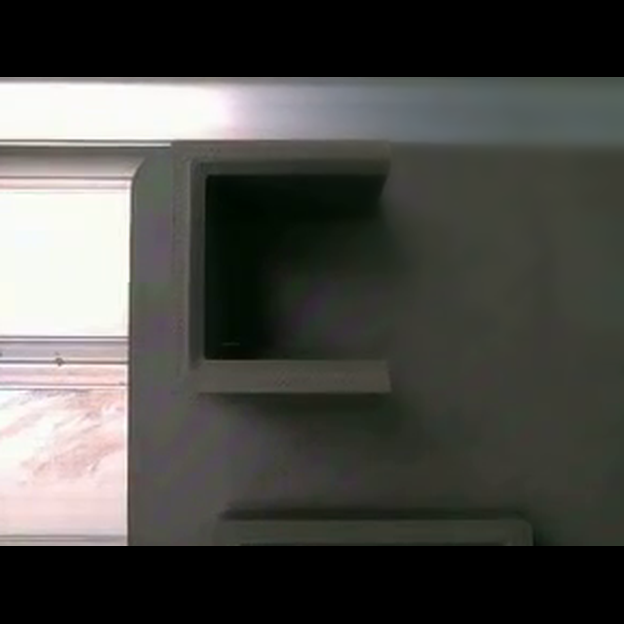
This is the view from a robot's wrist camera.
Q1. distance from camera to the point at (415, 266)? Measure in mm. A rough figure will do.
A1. 169 mm.

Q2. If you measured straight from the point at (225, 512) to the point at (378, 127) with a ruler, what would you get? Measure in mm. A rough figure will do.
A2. 83 mm.

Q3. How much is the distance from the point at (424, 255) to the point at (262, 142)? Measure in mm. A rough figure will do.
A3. 49 mm.

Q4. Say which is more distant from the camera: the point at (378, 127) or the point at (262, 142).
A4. The point at (378, 127).

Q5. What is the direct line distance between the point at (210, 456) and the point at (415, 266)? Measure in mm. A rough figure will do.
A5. 55 mm.

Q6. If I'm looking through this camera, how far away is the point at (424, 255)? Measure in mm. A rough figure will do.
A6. 169 mm.

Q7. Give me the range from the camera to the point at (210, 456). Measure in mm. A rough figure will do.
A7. 166 mm.

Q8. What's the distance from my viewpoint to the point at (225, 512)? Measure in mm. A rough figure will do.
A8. 165 mm.

